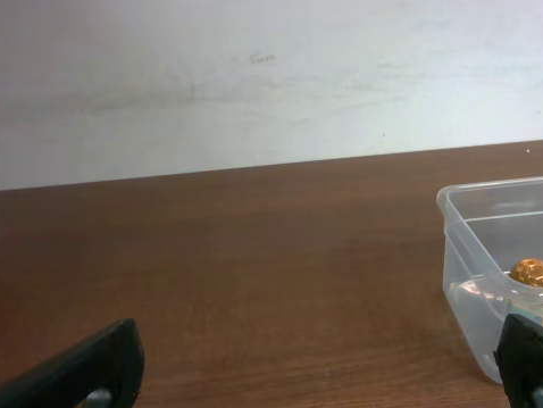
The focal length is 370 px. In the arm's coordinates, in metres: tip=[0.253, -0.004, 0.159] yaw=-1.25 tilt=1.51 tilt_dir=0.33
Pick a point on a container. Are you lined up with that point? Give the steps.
Container: pixel (470, 210)
Spot straight below the gripper: below the image
Offset right in the image ≈ 0.120 m
Offset up in the image ≈ 0.207 m
Image right, in the arm's axes = (cos(yaw), sin(yaw)) = (cos(-1.25), sin(-1.25)) = (0.315, -0.949)
Image up, in the arm's axes = (-sin(yaw), cos(yaw)) = (0.949, 0.315)
Move = offset right × image right + offset up × image up = 0.120 × (0.315, -0.949) + 0.207 × (0.949, 0.315) = (0.234, -0.049) m
New position = tip + move = (0.253, -0.004) + (0.234, -0.049) = (0.487, -0.053) m
Distance to move = √(0.234² + (-0.049)²) = 0.239 m
Lined up (within 0.02 m)? 0.239 ≥ 0.02, so no
